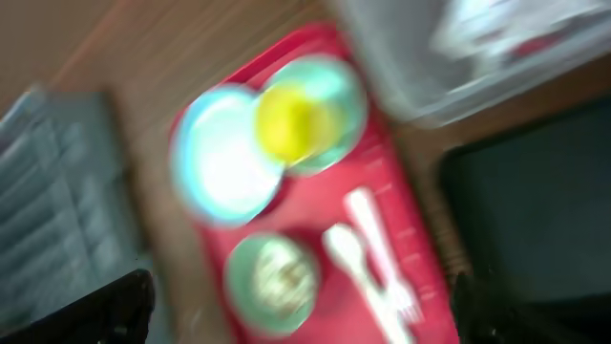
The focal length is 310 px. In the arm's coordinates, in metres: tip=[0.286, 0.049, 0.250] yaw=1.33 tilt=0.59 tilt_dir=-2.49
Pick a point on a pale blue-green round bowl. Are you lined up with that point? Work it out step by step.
Pale blue-green round bowl: at (326, 76)
Going straight down, the gripper lands at: (419, 189)
Gap right in the image ~ -0.098 m
Gap up in the image ~ 0.121 m
Image right, in the arm's axes = (cos(yaw), sin(yaw)) = (cos(1.33), sin(1.33)) = (0.238, 0.971)
Image up, in the arm's axes = (-sin(yaw), cos(yaw)) = (-0.971, 0.238)
Move = gap right * image right + gap up * image up = -0.098 * (0.238, 0.971) + 0.121 * (-0.971, 0.238) = (-0.141, -0.066) m
New position = tip + move = (0.286, 0.049) + (-0.141, -0.066) = (0.145, -0.017) m
Distance to move = sqrt((-0.141)**2 + (-0.066)**2) = 0.156 m
Lined up (within 0.02 m)? 0.156 >= 0.02, so no
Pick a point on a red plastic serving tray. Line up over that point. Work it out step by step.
Red plastic serving tray: at (306, 210)
Going straight down, the gripper lands at: (419, 189)
Gap right in the image ~ -0.133 m
Gap up in the image ~ -0.035 m
Image right, in the arm's axes = (cos(yaw), sin(yaw)) = (cos(1.33), sin(1.33)) = (0.238, 0.971)
Image up, in the arm's axes = (-sin(yaw), cos(yaw)) = (-0.971, 0.238)
Move = gap right * image right + gap up * image up = -0.133 * (0.238, 0.971) + (-0.035) * (-0.971, 0.238) = (0.002, -0.137) m
New position = tip + move = (0.286, 0.049) + (0.002, -0.137) = (0.288, -0.088) m
Distance to move = sqrt(0.002**2 + (-0.137)**2) = 0.137 m
Lined up before the move (within 0.02 m)? 0.137 >= 0.02, so no
